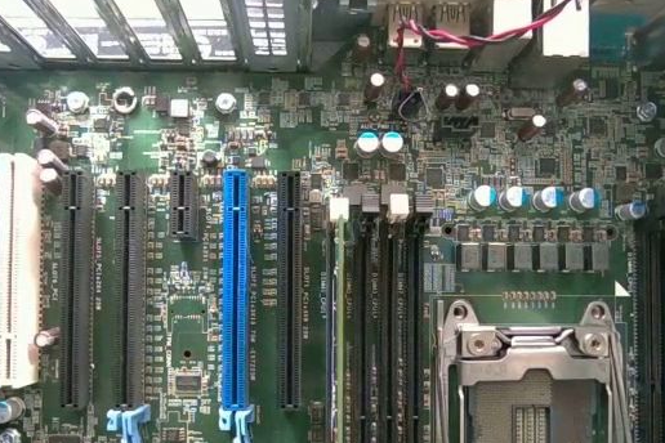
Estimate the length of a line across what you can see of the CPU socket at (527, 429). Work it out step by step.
Physical size ≈ 7.8 cm
Opposite edges: (434, 429), (629, 431)
Size in the image = √((629 − 434)² + (431 − 429)²) = 195 px
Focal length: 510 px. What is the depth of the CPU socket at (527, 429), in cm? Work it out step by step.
Depth = focal length × physical size / size in the image = 510 × 7.8 / 195 = 20.4 cm
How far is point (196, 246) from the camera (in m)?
0.201
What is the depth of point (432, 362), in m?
0.201
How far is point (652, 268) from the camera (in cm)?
20.3
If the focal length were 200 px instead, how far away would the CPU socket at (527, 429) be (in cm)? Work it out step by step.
Depth = focal length × physical size / size in the image = 200 × 7.8 / 195 = 8.0 cm
